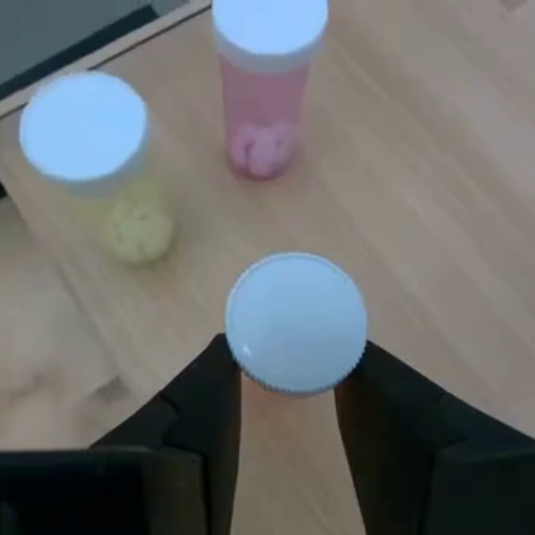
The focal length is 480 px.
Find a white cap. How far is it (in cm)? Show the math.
Pixel: (296, 312)
Endpoints: (226, 323), (366, 323)
Size in the image = 366 − 226 = 140 px
Actual size ≈ 2.5 cm
Distance = focal length × actual size / size in the image = 480 × 2.5 / 140 = 8.6 cm
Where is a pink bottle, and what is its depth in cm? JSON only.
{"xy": [269, 30], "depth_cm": 10.6}
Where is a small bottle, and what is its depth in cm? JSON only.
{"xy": [83, 121], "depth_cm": 9.8}
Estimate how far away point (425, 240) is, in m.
0.158
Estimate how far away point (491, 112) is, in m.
0.173
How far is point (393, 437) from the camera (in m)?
0.070
